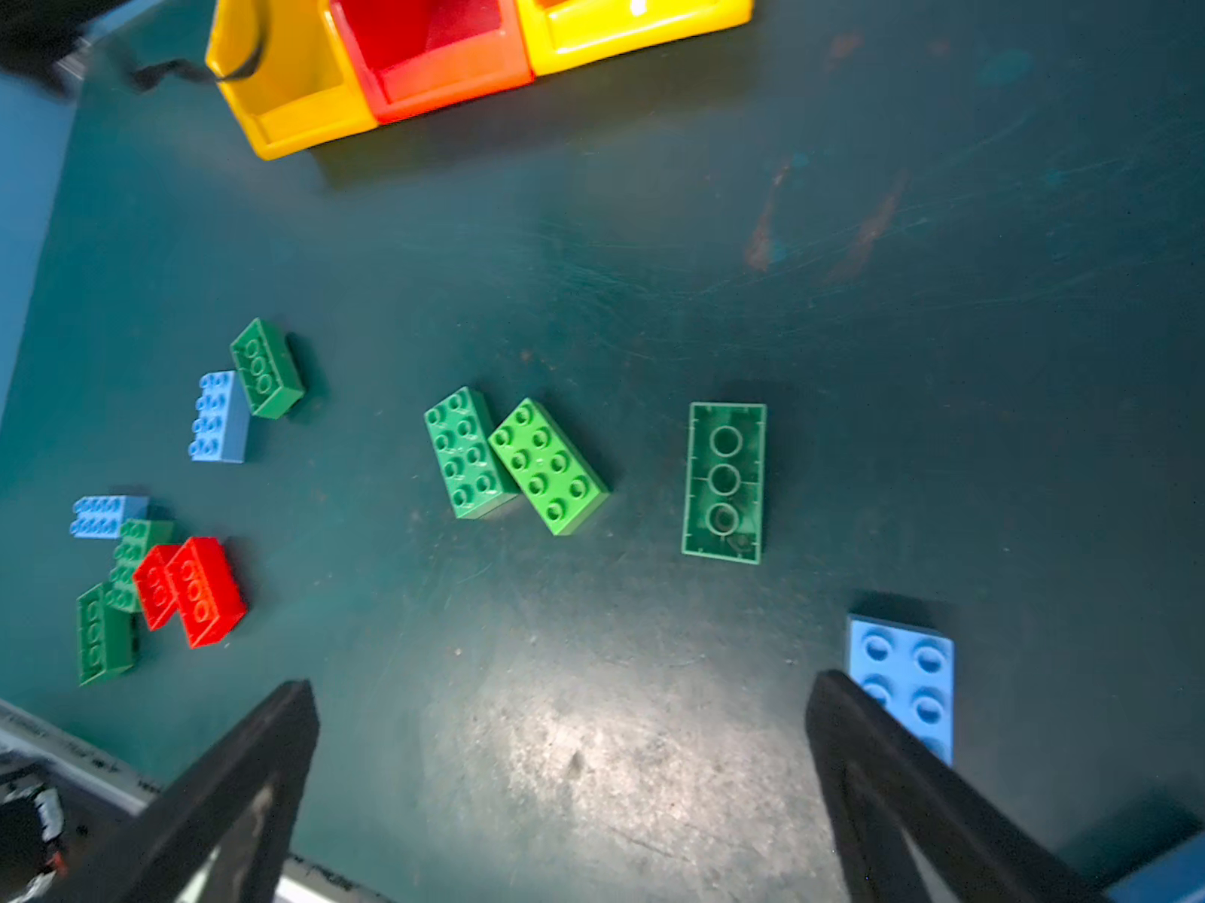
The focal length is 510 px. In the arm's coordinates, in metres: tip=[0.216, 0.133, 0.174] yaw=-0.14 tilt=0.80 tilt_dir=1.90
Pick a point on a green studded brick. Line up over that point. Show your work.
Green studded brick: pixel (271, 381)
Where the gripper would land: (682, 610)
Error right in the image ≈ -0.272 m
Error up in the image ≈ 0.135 m
Image right, in the arm's axes = (cos(yaw), sin(yaw)) = (cos(-0.14), sin(-0.14)) = (0.990, -0.140)
Image up, in the arm's axes = (-sin(yaw), cos(yaw)) = (0.140, 0.990)
Move = error right * image right + error up * image up = -0.272 * (0.990, -0.140) + 0.135 * (0.140, 0.990) = (-0.250, 0.172) m
New position = tip + move = (0.216, 0.133) + (-0.250, 0.172) = (-0.034, 0.305) m
Distance to move = sqrt((-0.250)^2 + 0.172^2) = 0.303 m
Lined up to begin with (within 0.02 m)? 0.303 >= 0.02, so no
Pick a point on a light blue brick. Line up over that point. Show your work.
Light blue brick: pixel (221, 427)
Where the gripper would land: (682, 610)
Error right in the image ≈ -0.324 m
Error up in the image ≈ 0.109 m
Image right, in the arm's axes = (cos(yaw), sin(yaw)) = (cos(-0.14), sin(-0.14)) = (0.990, -0.140)
Image up, in the arm's axes = (-sin(yaw), cos(yaw)) = (0.140, 0.990)
Move = error right * image right + error up * image up = -0.324 * (0.990, -0.140) + 0.109 * (0.140, 0.990) = (-0.305, 0.153) m
New position = tip + move = (0.216, 0.133) + (-0.305, 0.153) = (-0.089, 0.286) m
Distance to move = sqrt((-0.305)^2 + 0.153^2) = 0.341 m
Lined up to begin with (within 0.02 m)? 0.341 >= 0.02, so no
